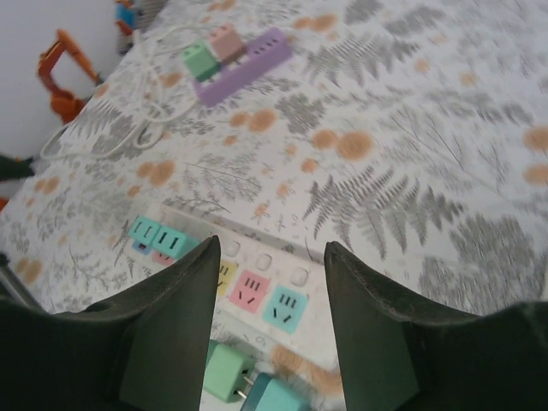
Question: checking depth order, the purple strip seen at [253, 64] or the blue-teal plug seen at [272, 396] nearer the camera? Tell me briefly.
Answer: the blue-teal plug

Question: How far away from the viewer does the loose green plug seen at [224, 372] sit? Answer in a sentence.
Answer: The loose green plug seen at [224, 372] sits about 30.0 centimetres away.

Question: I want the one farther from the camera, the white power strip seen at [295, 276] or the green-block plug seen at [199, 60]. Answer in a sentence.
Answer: The green-block plug sits farther back.

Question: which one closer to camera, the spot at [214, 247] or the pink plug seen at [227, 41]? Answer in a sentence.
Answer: The spot at [214, 247] is closest.

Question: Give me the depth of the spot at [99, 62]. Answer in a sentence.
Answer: It's about 80.3 centimetres away.

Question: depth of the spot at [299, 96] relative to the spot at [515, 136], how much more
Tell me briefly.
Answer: 14.9 centimetres farther.

